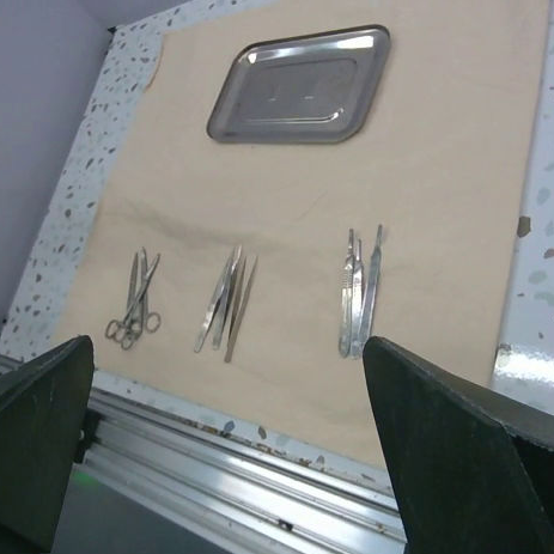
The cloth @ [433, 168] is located forty-two centimetres from the end effector's fingertips.
